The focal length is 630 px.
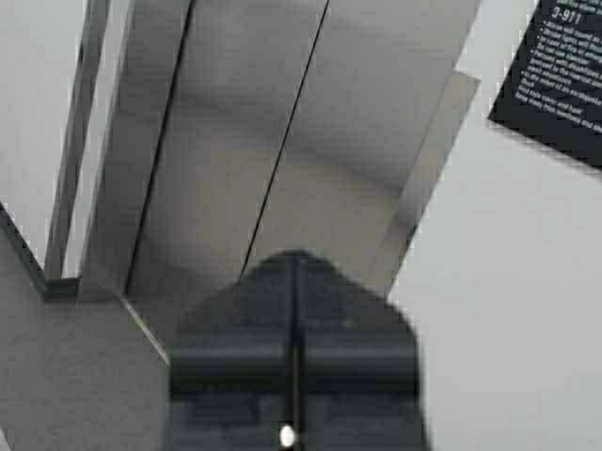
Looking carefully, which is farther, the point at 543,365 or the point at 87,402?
the point at 87,402

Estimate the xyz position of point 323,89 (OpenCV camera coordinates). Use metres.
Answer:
(0.053, -0.343, 1.393)

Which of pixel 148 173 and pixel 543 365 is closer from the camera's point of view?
pixel 543 365

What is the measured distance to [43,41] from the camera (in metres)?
1.914

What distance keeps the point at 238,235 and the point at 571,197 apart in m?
1.043

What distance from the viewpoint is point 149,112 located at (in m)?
1.833

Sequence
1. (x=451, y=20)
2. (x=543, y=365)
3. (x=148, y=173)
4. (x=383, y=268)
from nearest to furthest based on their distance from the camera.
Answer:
(x=543, y=365) → (x=383, y=268) → (x=451, y=20) → (x=148, y=173)

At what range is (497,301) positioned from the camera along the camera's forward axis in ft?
2.630

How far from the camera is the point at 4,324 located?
1.845 metres

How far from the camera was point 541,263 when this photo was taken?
0.754 meters

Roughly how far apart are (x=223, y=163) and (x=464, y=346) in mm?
1007

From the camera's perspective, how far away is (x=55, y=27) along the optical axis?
1844 millimetres

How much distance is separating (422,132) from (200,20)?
842 millimetres

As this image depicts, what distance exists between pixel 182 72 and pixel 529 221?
1295 millimetres

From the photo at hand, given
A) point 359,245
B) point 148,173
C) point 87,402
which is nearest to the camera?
point 359,245

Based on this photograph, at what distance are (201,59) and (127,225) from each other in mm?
600

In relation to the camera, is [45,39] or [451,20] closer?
[451,20]

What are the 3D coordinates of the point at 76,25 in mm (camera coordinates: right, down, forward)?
(-626, -607, 1737)

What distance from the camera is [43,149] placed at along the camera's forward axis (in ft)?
6.411

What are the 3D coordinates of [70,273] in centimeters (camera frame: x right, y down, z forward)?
(-74.4, 10.6, 200.6)

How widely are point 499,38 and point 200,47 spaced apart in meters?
1.122

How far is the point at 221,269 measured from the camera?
1712 mm

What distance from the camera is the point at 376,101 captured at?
1.281 m
